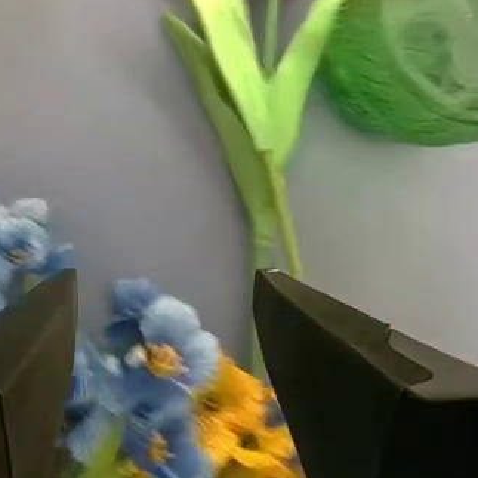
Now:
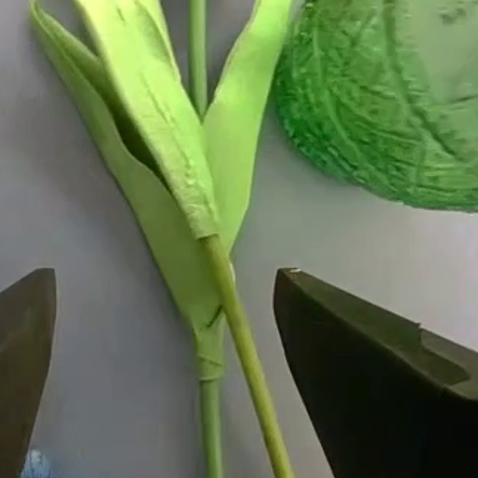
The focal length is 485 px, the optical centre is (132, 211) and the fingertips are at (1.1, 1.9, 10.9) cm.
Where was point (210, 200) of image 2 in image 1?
[267, 129]
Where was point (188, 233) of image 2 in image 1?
[252, 148]
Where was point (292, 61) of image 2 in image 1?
[331, 47]
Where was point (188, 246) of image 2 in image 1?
[251, 157]
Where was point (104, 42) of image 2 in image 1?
[210, 32]
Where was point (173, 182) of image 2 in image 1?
[245, 117]
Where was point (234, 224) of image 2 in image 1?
[284, 145]
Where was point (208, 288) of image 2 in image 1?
[262, 186]
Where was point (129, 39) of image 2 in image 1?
[226, 30]
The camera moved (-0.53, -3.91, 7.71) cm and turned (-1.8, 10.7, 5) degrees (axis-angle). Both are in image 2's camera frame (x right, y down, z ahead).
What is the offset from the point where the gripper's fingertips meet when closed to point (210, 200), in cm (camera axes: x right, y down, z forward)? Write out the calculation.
In image 1: (267, 129)
Lens distortion: small
Corrected for the turn = (267, 129) rotated by (1.8, -10.7, -5) degrees = (166, 109)
Disparity in y = 109 - 200 = -91 px
Pixels from centre = 109 - 211 = -102 px
Depth = (focal length × move down - pixels from centre × move ahead) / disparity = (485 × (-3.91) - (-102) × 7.71) / (-91) = (-1896.35 - (-786.42)) / (-91) = -1109.93 / (-91) = 12.2 cm
Right of the camera = (x - centre x) × depth / focal length = (210 - 132) × 12.2 / 485 = 2.0 cm
Down from the camera = (y - centre y) × depth / focal length = (200 - 211) × 12.2 / 485 = -0.3 cm
From the fingertips = (right, down, depth) - fingertips = (2.0, -0.3, 12.2) - (1.1, 1.9, 10.9) = (0.9, -2.2, 1.3) cm
Would closing now pinch that exact spot? no
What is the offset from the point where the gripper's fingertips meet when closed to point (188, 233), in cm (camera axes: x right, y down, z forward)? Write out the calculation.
In image 1: (252, 148)
Lens distortion: small
Corrected for the turn = (252, 148) rotated by (1.8, -10.7, -5) degrees = (153, 128)
Disparity in y = 128 - 233 = -105 px
Pixels from centre = 128 - 211 = -83 px
Depth = (focal length × move down - pixels from centre × move ahead) / disparity = (485 × (-3.91) - (-83) × 7.71) / (-105) = (-1896.35 - (-639.93)) / (-105) = -1256.42 / (-105) = 12.0 cm
Right of the camera = (x - centre x) × depth / focal length = (188 - 132) × 12.0 / 485 = 1.4 cm
Down from the camera = (y - centre y) × depth / focal length = (233 - 211) × 12.0 / 485 = 0.5 cm
From the fingertips = (right, down, depth) - fingertips = (1.4, 0.5, 12.0) - (1.1, 1.9, 10.9) = (0.3, -1.4, 1.1) cm
Would closing now pinch that exact spot? maybe
